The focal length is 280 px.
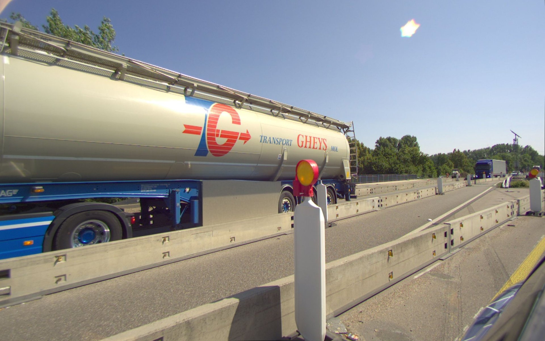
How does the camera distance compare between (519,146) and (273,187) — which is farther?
(519,146)

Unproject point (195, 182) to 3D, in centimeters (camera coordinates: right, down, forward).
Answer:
(-185, 37, 711)

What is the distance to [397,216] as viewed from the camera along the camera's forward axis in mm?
9667

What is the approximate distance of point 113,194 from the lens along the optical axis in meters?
5.66

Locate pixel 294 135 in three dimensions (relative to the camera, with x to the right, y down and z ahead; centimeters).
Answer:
(86, -102, 935)

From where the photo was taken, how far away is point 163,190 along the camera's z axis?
21.2 ft

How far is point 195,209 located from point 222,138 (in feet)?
6.00

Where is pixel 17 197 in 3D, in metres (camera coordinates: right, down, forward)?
(-4.11, 0.48, 4.60)

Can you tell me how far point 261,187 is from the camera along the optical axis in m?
8.02

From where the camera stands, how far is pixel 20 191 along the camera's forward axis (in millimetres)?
4646

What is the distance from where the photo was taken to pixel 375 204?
1151 cm

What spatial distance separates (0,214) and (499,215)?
10.9m

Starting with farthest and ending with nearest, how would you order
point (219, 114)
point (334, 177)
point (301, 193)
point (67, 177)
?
point (334, 177) > point (301, 193) > point (219, 114) > point (67, 177)

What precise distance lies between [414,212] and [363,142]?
63332mm

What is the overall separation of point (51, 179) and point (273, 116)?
19.5 ft

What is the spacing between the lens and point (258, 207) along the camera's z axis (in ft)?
26.0

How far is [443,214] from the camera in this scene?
9505 millimetres

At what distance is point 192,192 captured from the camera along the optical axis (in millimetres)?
7019

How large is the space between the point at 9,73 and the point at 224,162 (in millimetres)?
4413

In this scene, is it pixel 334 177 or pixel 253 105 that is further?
pixel 334 177

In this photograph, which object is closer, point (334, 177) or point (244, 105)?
point (244, 105)

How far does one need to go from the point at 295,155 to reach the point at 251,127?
7.29ft

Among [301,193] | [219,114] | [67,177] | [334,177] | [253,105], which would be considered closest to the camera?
[67,177]
